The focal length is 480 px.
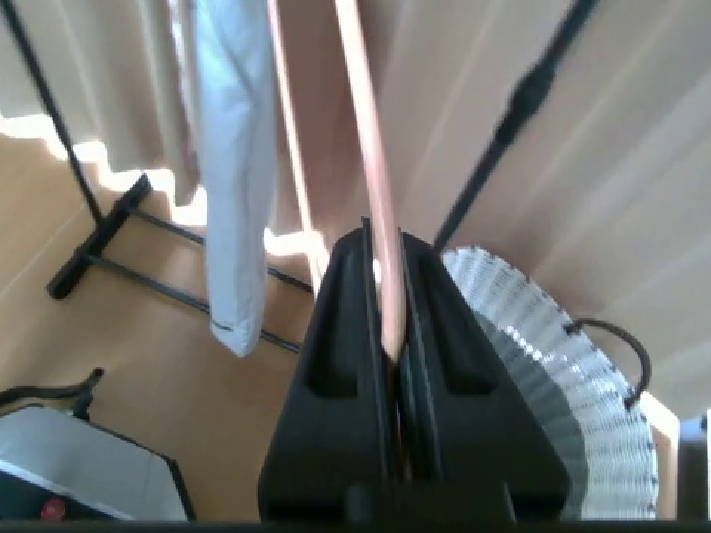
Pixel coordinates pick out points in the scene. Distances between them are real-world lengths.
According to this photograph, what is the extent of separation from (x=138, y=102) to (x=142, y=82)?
8.0 cm

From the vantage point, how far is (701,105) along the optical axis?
2.196 feet

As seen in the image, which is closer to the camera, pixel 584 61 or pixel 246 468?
pixel 584 61

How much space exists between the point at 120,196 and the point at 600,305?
1.184 meters

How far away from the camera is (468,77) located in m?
0.740

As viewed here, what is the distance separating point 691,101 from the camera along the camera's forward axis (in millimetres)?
671

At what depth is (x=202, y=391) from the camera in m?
1.075

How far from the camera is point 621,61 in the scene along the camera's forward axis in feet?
2.154

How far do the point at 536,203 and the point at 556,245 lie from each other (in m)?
0.116

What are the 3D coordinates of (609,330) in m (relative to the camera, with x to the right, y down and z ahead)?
(0.546, 0.139, 1.044)

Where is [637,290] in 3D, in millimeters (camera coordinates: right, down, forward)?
(567, 49, 976)

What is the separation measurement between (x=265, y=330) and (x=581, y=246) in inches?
27.95

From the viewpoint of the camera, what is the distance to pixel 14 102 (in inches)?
46.51

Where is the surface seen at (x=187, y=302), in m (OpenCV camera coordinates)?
(-0.402, 0.087, 1.149)

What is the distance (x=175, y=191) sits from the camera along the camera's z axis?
4.014 feet

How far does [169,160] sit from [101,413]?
59.6 cm

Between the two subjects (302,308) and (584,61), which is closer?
(584,61)

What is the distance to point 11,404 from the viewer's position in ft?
3.265

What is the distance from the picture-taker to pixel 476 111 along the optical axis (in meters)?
0.783

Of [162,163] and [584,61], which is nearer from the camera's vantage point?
[584,61]

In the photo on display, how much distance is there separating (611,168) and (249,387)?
2.774 feet
